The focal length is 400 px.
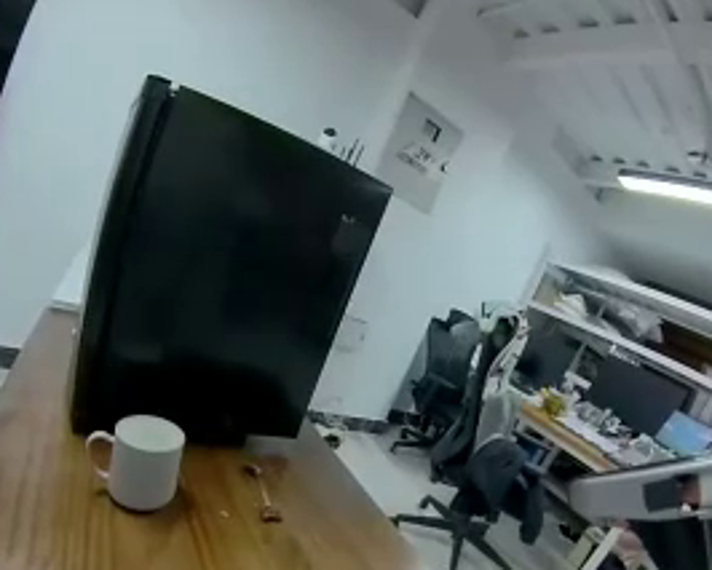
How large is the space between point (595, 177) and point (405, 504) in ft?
10.718

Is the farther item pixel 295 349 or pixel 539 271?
pixel 539 271

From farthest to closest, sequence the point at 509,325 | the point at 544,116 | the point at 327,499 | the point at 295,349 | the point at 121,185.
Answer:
1. the point at 544,116
2. the point at 509,325
3. the point at 295,349
4. the point at 327,499
5. the point at 121,185

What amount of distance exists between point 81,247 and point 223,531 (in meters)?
1.943

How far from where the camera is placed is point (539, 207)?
10.823 ft

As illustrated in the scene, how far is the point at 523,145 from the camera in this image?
3.039 meters

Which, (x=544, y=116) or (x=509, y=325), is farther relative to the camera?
(x=544, y=116)

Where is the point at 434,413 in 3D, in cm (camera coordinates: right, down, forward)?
(55.6, 86.9, 267.4)

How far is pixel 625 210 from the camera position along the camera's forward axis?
145.40 inches

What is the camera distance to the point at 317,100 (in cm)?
220.9

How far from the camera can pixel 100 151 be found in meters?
1.823

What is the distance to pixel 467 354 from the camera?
2.786 m

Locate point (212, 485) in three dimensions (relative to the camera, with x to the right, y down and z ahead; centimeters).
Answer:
(-20.4, 26.9, 49.4)

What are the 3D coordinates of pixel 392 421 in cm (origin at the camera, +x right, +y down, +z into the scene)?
(27.4, 100.0, 287.6)

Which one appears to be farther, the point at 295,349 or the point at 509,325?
the point at 509,325

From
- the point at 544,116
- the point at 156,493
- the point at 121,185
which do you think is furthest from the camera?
the point at 544,116

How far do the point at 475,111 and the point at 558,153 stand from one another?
1.067 meters

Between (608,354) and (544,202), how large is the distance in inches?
55.16

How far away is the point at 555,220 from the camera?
3.471m

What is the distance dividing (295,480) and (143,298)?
1.177 feet

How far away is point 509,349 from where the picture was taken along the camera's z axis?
167.5 cm

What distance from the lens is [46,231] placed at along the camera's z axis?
5.783 feet

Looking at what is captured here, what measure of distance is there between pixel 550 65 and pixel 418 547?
293.9cm
